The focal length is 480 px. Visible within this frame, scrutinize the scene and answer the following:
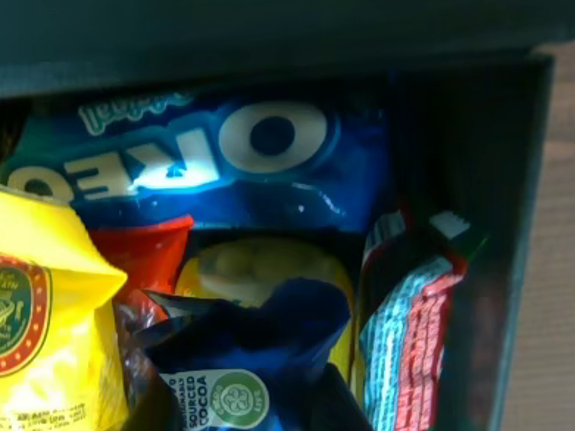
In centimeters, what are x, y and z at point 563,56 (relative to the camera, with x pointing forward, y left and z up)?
(16.8, -9.0, 5.2)

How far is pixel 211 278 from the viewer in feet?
0.479

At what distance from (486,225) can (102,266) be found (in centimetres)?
8.7

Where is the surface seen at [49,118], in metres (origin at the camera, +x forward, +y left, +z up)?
(0.124, 0.065, 0.026)

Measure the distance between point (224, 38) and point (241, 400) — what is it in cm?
6.1

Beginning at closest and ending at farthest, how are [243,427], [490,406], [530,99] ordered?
[243,427] → [530,99] → [490,406]

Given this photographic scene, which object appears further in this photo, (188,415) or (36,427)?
(36,427)

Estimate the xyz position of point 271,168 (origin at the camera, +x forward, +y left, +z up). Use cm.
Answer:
(13.2, 0.5, 1.3)

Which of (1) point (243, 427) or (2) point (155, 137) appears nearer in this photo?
(1) point (243, 427)

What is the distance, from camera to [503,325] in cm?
11.0

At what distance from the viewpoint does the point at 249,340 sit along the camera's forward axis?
3.05 inches

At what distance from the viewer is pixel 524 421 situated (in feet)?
0.737

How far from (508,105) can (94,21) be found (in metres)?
0.081

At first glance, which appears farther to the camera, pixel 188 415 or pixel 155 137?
pixel 155 137

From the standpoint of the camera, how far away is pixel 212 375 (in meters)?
0.074

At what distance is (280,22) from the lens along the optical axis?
0.084m

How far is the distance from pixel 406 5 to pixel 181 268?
0.326 ft

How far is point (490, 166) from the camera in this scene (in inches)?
4.32

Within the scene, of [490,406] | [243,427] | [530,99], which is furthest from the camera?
[490,406]

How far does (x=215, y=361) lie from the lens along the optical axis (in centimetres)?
7.5

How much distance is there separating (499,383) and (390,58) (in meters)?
0.079

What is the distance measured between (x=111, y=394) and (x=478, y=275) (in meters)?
0.094

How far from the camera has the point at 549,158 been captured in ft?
0.592
